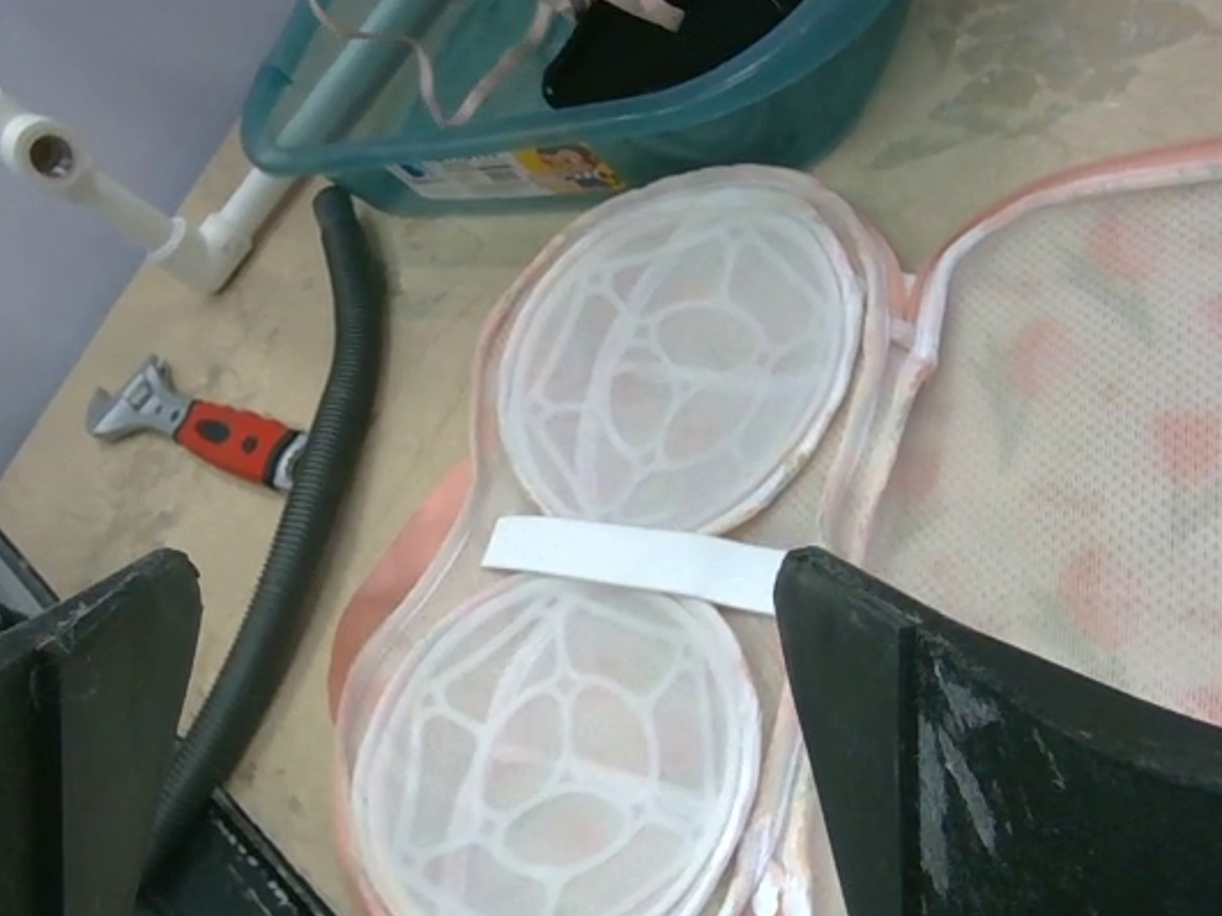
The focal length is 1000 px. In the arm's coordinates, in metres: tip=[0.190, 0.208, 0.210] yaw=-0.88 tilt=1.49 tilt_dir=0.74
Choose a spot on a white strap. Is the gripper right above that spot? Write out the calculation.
White strap: at (691, 565)
Where the gripper would land: (896, 830)
Offset right in the image ≈ -0.045 m
Offset up in the image ≈ 0.093 m
Image right, in the arm's axes = (cos(yaw), sin(yaw)) = (cos(-0.88), sin(-0.88)) = (0.637, -0.771)
Image up, in the arm's axes = (-sin(yaw), cos(yaw)) = (0.771, 0.637)
Move = offset right × image right + offset up × image up = -0.045 × (0.637, -0.771) + 0.093 × (0.771, 0.637) = (0.043, 0.094) m
New position = tip + move = (0.190, 0.208) + (0.043, 0.094) = (0.233, 0.302) m
Distance to move = √(0.043² + 0.094²) = 0.103 m
Lined up (within 0.02 m)? 0.103 ≥ 0.02, so no
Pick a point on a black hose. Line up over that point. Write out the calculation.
Black hose: at (210, 749)
Where the gripper would land: (896, 830)
Offset right in the image ≈ -0.281 m
Offset up in the image ≈ 0.070 m
Image right, in the arm's axes = (cos(yaw), sin(yaw)) = (cos(-0.88), sin(-0.88)) = (0.637, -0.771)
Image up, in the arm's axes = (-sin(yaw), cos(yaw)) = (0.771, 0.637)
Move = offset right × image right + offset up × image up = -0.281 × (0.637, -0.771) + 0.070 × (0.771, 0.637) = (-0.125, 0.261) m
New position = tip + move = (0.190, 0.208) + (-0.125, 0.261) = (0.065, 0.469) m
Distance to move = √((-0.125)² + 0.261²) = 0.289 m
Already lined up (within 0.02 m)? 0.289 ≥ 0.02, so no
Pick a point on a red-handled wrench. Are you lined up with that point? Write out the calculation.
Red-handled wrench: at (245, 443)
Where the gripper would land: (896, 830)
Offset right in the image ≈ -0.288 m
Offset up in the image ≈ 0.238 m
Image right, in the arm's axes = (cos(yaw), sin(yaw)) = (cos(-0.88), sin(-0.88)) = (0.637, -0.771)
Image up, in the arm's axes = (-sin(yaw), cos(yaw)) = (0.771, 0.637)
Move = offset right × image right + offset up × image up = -0.288 × (0.637, -0.771) + 0.238 × (0.771, 0.637) = (0.000, 0.374) m
New position = tip + move = (0.190, 0.208) + (0.000, 0.374) = (0.190, 0.582) m
Distance to move = √(0.000² + 0.374²) = 0.374 m
Lined up (within 0.02 m)? 0.374 ≥ 0.02, so no
